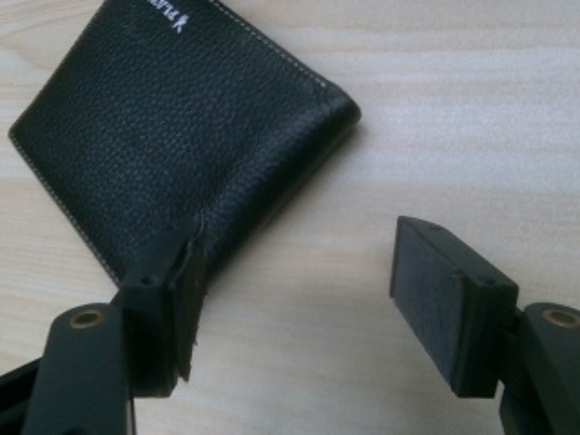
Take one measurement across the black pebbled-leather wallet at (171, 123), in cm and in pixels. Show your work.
True span ≈ 9.9 cm
Edge pixels: (74, 226), (258, 33)
Apparent span = √((258 - 74)² + (226 - 33)²) = 267 px
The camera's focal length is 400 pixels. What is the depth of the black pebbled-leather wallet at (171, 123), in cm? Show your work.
Depth = focal length · true span / apparent span = 400 · 9.9 / 267 = 14.8 cm
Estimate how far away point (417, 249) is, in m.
0.085
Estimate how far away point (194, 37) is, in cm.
14.1
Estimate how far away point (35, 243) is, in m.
0.179
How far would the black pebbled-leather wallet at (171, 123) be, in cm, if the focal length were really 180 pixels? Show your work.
Depth = focal length · true span / apparent span = 180 · 9.9 / 267 = 6.7 cm
